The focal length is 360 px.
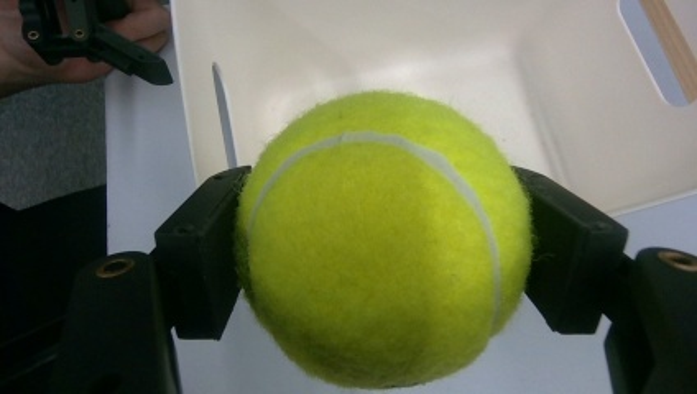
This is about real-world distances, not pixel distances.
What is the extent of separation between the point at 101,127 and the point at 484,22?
114.2cm

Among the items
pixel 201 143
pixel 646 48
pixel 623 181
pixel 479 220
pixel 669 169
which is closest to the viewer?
pixel 479 220

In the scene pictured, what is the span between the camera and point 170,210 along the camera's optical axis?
286 mm

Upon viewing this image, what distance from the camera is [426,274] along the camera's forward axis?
6.5 centimetres

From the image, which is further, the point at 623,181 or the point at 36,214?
the point at 36,214

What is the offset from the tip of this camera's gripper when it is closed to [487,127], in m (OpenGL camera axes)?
(0.105, 0.063, -0.178)

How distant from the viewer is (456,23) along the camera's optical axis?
0.277 m

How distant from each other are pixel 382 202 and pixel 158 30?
0.296m

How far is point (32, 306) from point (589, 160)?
52.7 cm

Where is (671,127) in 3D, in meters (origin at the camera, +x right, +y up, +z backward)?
(0.183, 0.039, -0.201)

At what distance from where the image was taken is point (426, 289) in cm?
6.5

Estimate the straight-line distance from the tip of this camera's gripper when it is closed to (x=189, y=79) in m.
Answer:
0.102

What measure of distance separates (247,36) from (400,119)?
0.193 meters

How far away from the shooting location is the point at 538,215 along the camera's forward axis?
0.282 ft

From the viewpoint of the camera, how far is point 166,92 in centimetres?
31.3

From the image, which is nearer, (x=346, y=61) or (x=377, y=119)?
(x=377, y=119)

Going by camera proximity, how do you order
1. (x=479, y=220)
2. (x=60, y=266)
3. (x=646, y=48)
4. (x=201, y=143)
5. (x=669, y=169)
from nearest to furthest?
(x=479, y=220)
(x=201, y=143)
(x=669, y=169)
(x=646, y=48)
(x=60, y=266)

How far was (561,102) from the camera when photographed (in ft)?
0.898

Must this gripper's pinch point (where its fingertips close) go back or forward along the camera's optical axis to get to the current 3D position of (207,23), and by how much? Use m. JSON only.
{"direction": "forward", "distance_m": 0.074}

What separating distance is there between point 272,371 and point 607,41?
0.319 m

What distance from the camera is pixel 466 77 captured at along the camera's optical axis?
0.301 metres

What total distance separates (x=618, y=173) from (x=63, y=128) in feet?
4.348

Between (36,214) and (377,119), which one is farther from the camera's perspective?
(36,214)

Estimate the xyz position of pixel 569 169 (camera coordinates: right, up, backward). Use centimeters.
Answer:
(16.9, 2.0, -27.1)

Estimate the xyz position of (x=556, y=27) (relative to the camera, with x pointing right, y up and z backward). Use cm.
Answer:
(15.8, 12.9, -26.8)

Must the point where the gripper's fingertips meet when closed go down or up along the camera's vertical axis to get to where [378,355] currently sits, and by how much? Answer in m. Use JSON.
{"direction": "down", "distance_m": 0.024}

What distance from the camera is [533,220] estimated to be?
0.088 meters
